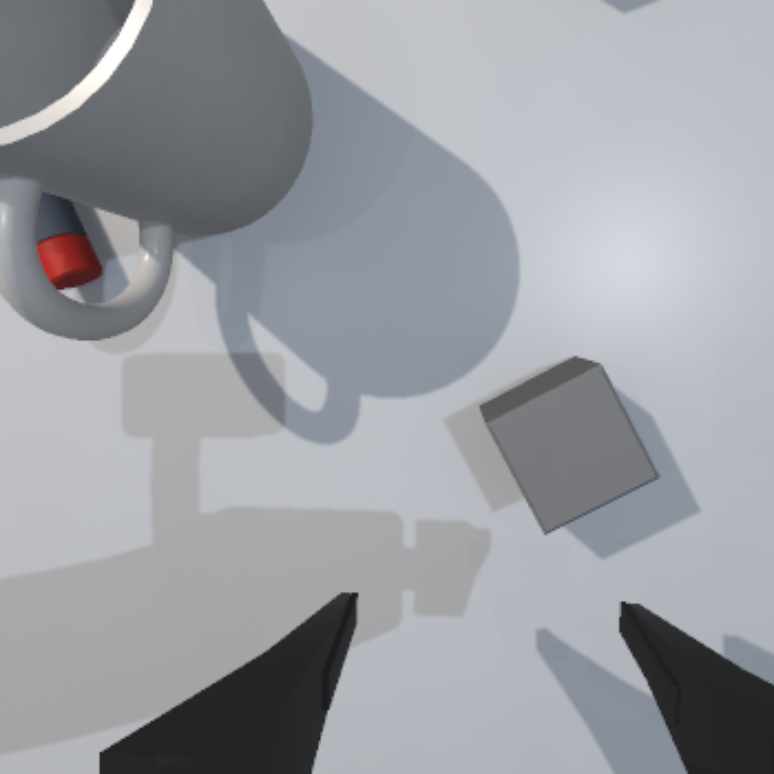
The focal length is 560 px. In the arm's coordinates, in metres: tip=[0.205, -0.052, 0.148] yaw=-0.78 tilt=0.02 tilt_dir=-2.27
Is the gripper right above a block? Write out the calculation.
Block: at (569, 441)
Where the gripper would land: (473, 501)
Gap right in the image ≈ 0.026 m
Gap up in the image ≈ 0.032 m
Image right, in the arm's axes = (cos(yaw), sin(yaw)) = (cos(-0.78), sin(-0.78)) = (0.711, -0.703)
Image up, in the arm's axes = (-sin(yaw), cos(yaw)) = (0.703, 0.711)
Move = gap right × image right + gap up × image up = 0.026 × (0.711, -0.703) + 0.032 × (0.703, 0.711) = (0.041, 0.004) m
Target = tip + move = (0.205, -0.052) + (0.041, 0.004) = (0.246, -0.048) m
Distance to move = √(0.041² + 0.004²) = 0.041 m
Lined up (within 0.02 m)? 0.041 ≥ 0.02, so no
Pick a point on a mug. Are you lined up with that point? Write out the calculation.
Mug: at (12, 21)
Where the gripper would land: (473, 501)
Gap right in the image ≈ -0.139 m
Gap up in the image ≈ 0.153 m
Image right, in the arm's axes = (cos(yaw), sin(yaw)) = (cos(-0.78), sin(-0.78)) = (0.711, -0.703)
Image up, in the arm's axes = (-sin(yaw), cos(yaw)) = (0.703, 0.711)
Move = gap right × image right + gap up × image up = -0.139 × (0.711, -0.703) + 0.153 × (0.703, 0.711) = (0.009, 0.206) m
Target = tip + move = (0.205, -0.052) + (0.009, 0.206) = (0.214, 0.154) m
Distance to move = √(0.009² + 0.206²) = 0.206 m
Lined up (within 0.02 m)? 0.206 ≥ 0.02, so no
